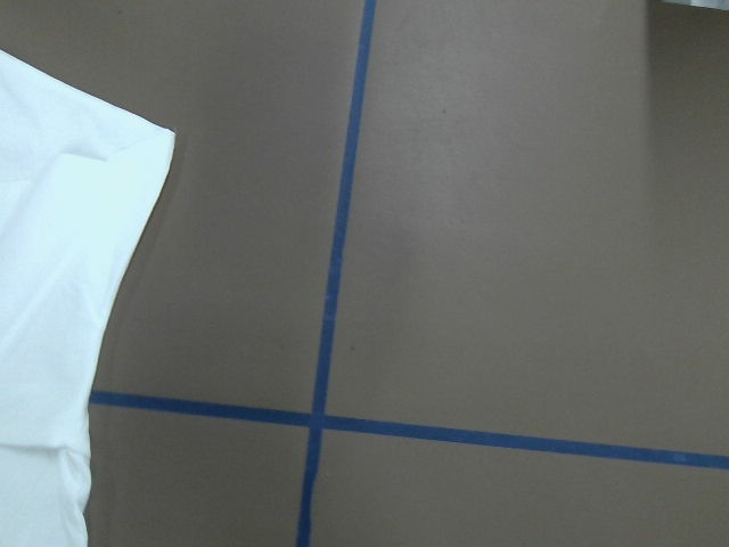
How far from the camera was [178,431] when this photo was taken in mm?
392

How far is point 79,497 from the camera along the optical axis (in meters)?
0.373

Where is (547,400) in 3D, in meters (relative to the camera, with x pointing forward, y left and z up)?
(0.408, -0.140, -0.100)

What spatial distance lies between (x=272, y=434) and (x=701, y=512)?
0.329 m

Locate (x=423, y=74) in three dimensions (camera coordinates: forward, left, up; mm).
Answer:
(456, -50, 171)

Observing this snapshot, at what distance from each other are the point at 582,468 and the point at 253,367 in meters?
0.262

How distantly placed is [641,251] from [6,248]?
1.675 feet

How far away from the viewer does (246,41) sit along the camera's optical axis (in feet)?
1.494

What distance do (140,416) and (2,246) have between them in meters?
0.175

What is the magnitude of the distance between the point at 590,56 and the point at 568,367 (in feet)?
0.900

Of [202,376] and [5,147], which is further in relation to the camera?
[5,147]

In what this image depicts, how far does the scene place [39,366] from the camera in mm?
395

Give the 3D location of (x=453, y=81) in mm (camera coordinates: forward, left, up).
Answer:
(456, -76, 165)

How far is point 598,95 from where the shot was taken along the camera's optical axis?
1.508 feet

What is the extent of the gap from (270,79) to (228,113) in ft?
0.154

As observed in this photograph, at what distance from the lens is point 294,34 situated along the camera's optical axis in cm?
45.9

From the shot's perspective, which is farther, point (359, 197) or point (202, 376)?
point (359, 197)

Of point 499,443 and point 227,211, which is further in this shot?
point 227,211

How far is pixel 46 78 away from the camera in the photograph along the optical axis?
44.1 centimetres

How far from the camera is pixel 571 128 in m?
0.452

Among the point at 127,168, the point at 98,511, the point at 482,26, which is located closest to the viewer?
the point at 98,511

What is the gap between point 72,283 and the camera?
0.409 m

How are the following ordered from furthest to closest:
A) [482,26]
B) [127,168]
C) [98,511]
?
[482,26], [127,168], [98,511]
